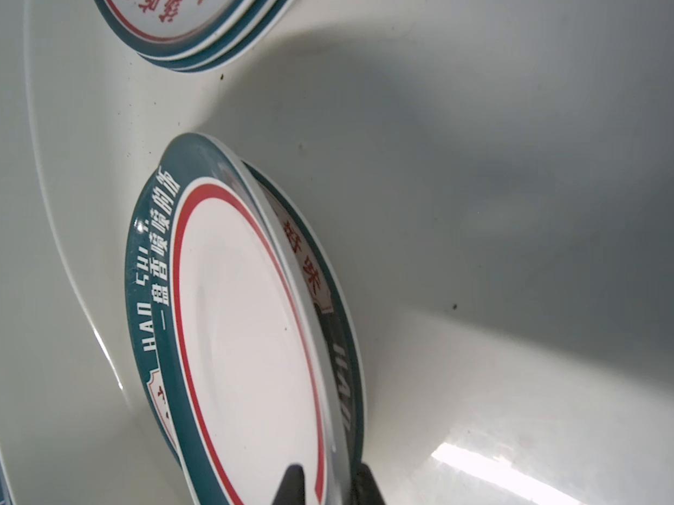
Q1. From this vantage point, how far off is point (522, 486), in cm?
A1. 11.1 cm

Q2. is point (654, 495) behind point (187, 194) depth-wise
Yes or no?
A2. no

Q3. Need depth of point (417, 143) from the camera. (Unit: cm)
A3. 11.4 cm

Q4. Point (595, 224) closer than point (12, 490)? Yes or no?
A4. yes

